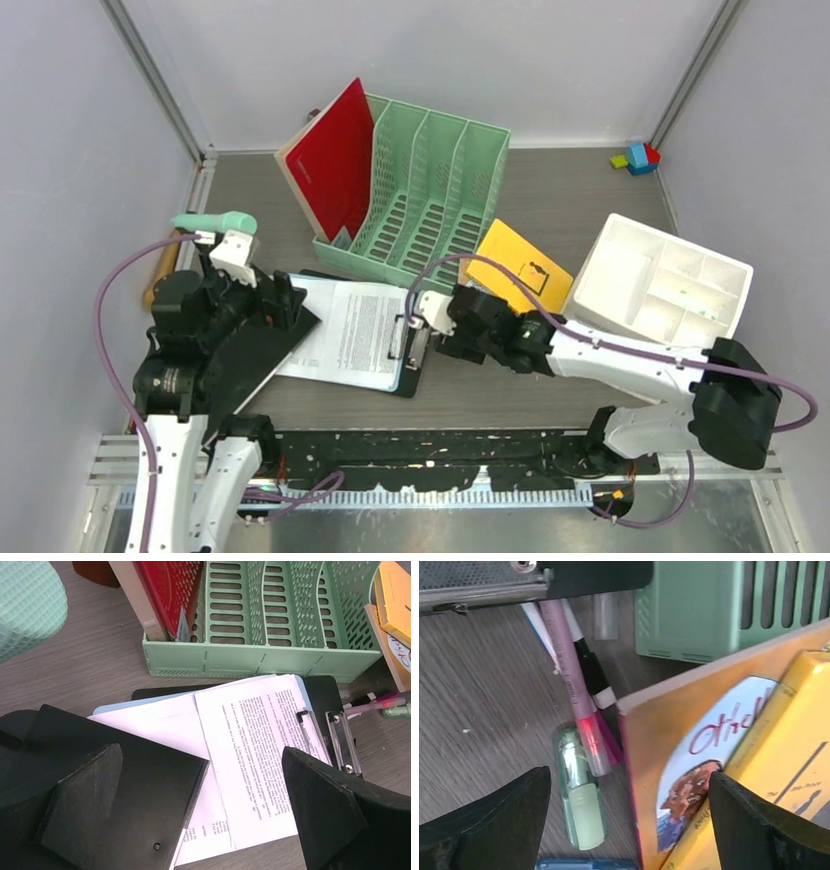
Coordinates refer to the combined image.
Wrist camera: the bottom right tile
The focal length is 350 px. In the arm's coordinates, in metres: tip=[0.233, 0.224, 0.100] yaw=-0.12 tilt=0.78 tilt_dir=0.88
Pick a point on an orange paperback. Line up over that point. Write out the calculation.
Orange paperback: at (669, 738)
Where the gripper would land: (567, 737)
Offset right in the image ≈ 0.027 m
Offset up in the image ≈ 0.012 m
Image right, in the arm's axes = (cos(yaw), sin(yaw)) = (cos(-0.12), sin(-0.12)) = (0.993, -0.120)
Image up, in the arm's axes = (-sin(yaw), cos(yaw)) = (0.120, 0.993)
Move = offset right × image right + offset up × image up = 0.027 × (0.993, -0.120) + 0.012 × (0.120, 0.993) = (0.028, 0.009) m
Goal = tip + move = (0.233, 0.224) + (0.028, 0.009) = (0.261, 0.233) m
Length of the move = √(0.028² + 0.009²) = 0.029 m
Lined up already (within 0.02 m)? 0.029 ≥ 0.02, so no
